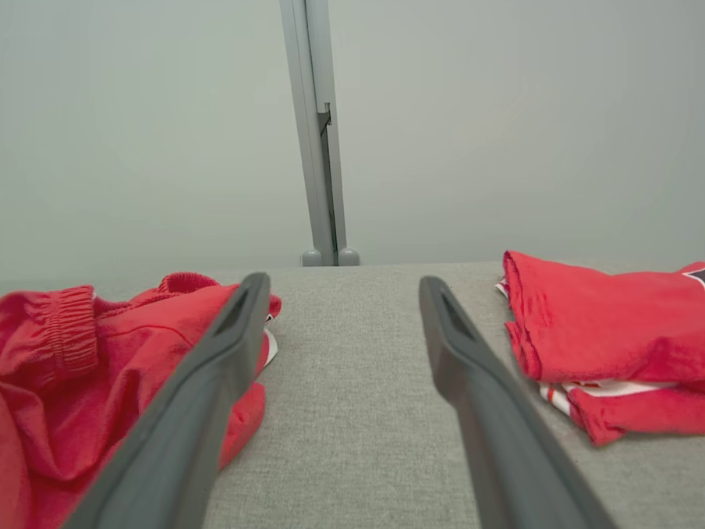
[request] How far from the camera would you say pixel (77, 390) is (inches)?
[reply] 7.4 inches
[request] How far from the camera would you say pixel (60, 41) is (inches)?
[reply] 23.7 inches
[request] How far from the camera would you say pixel (618, 253) is (inches)?
[reply] 27.4 inches
[request] How far from the camera would you say pixel (268, 104) is (inches)?
[reply] 24.6 inches
[request] How far from the camera would you say pixel (87, 327) is (inches)?
[reply] 7.1 inches
[request] How far from the camera would you say pixel (496, 425) is (inches)?
[reply] 2.7 inches
